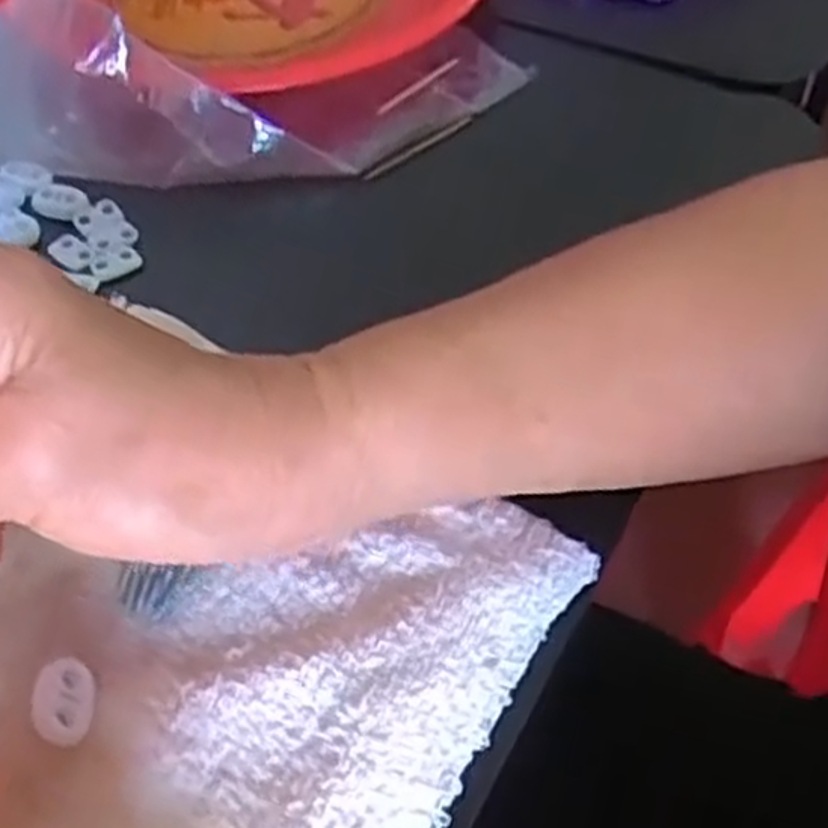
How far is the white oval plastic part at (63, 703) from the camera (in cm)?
28.1
